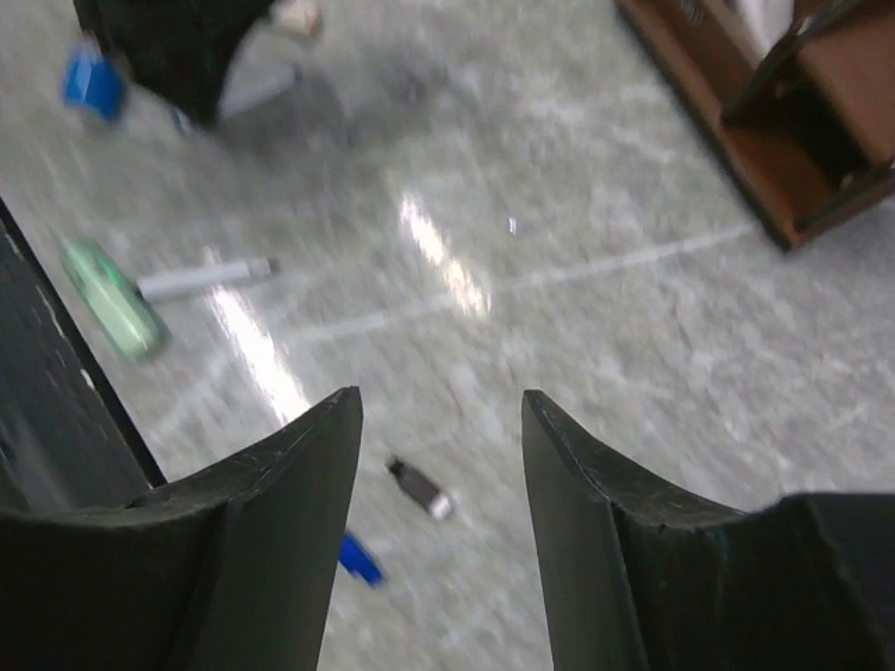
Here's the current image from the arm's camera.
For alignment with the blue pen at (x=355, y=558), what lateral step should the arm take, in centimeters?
It comes to 5 cm to the left.
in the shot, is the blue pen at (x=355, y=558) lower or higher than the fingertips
In the shot, the blue pen at (x=355, y=558) appears lower than the fingertips.
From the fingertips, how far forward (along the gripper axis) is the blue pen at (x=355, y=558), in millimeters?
Still 14 mm.
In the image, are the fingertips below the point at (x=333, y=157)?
Yes.
